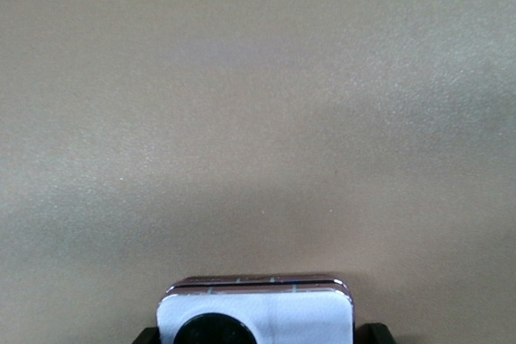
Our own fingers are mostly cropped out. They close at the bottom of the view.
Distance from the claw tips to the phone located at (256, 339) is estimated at 4.0 centimeters.
